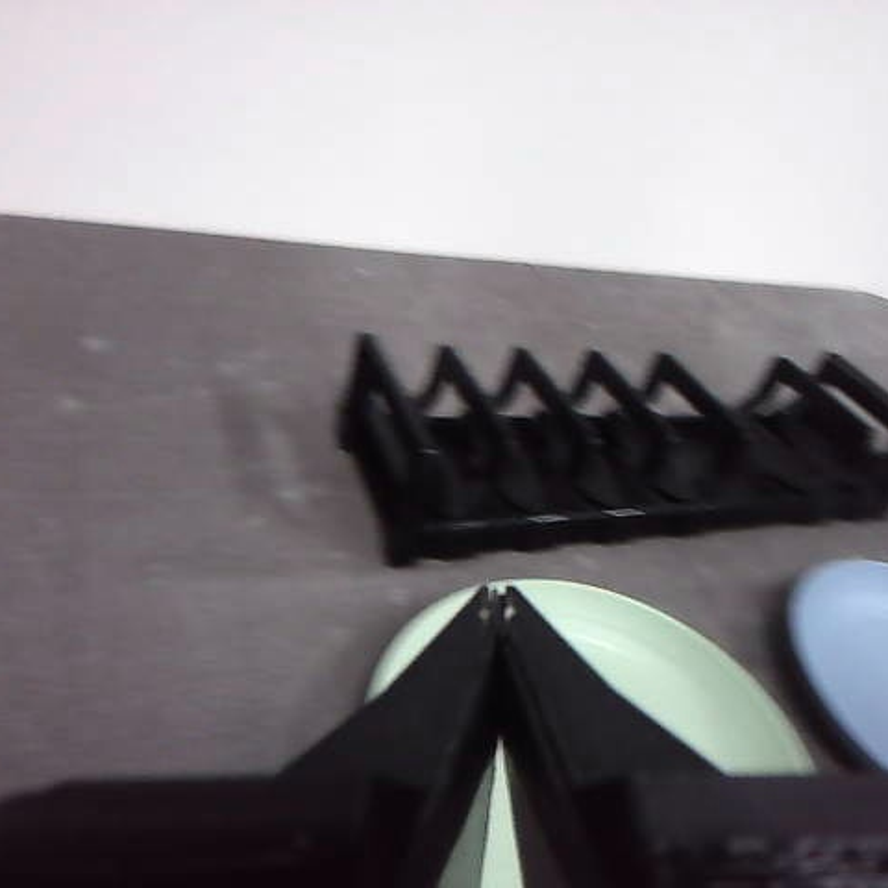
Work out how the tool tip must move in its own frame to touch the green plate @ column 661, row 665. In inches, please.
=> 3.3 right; 7.1 down; 9.6 forward
